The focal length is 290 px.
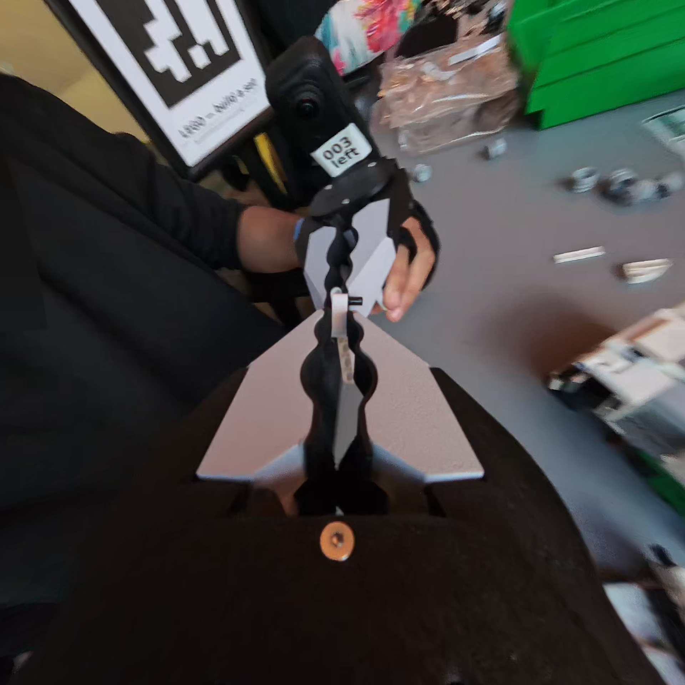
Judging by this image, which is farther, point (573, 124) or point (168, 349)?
point (573, 124)

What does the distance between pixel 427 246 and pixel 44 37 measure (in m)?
3.141

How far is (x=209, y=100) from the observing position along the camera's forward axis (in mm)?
447

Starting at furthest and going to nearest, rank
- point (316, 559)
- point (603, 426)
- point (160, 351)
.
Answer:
1. point (160, 351)
2. point (603, 426)
3. point (316, 559)

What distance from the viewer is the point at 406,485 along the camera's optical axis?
0.065 meters

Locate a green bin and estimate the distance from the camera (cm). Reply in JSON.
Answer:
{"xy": [600, 55], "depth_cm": 28.9}

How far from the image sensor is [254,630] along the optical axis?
0.040m

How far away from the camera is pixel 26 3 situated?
1.746m

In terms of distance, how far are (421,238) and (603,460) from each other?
7.77 inches

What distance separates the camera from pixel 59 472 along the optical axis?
0.639 feet

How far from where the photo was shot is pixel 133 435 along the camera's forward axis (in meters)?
0.228

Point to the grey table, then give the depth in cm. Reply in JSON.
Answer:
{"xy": [519, 222], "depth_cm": 30.2}

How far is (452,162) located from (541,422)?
1.156 ft

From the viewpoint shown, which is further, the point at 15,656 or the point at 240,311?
the point at 240,311

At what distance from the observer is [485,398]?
230 mm

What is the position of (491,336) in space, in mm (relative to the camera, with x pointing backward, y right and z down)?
(-254, 131, -6)

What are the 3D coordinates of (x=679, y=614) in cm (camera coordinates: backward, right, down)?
(-13.8, 16.1, 13.0)

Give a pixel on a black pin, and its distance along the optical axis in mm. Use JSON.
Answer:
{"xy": [355, 299], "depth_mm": 159}

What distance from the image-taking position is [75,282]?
240 millimetres

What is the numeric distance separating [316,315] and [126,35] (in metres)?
0.514
